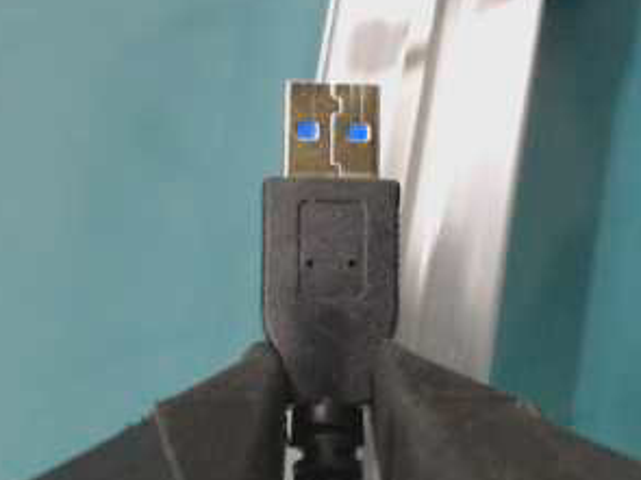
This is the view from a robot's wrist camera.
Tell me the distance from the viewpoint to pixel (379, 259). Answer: Roughly 163 mm
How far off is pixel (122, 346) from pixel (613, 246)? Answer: Roughly 79 mm
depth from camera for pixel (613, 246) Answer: Roughly 226 mm
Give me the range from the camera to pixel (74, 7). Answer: Roughly 226 mm
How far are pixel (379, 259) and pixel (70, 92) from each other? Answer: Roughly 80 mm
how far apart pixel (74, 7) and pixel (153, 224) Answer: Roughly 37 mm
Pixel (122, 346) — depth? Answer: Roughly 214 mm
